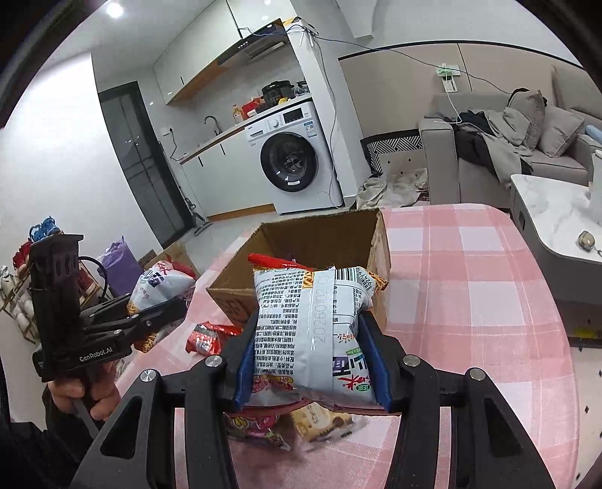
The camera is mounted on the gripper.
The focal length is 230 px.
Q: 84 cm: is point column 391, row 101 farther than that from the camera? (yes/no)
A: yes
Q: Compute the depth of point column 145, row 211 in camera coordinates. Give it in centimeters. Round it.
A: 222 cm, roughly.
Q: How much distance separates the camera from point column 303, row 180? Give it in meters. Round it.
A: Its depth is about 2.01 m.
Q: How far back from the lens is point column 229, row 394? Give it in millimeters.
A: It's about 63 mm away.
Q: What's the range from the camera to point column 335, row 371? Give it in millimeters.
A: Its depth is about 81 mm.
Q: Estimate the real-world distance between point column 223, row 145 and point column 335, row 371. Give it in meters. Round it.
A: Approximately 2.60 m.
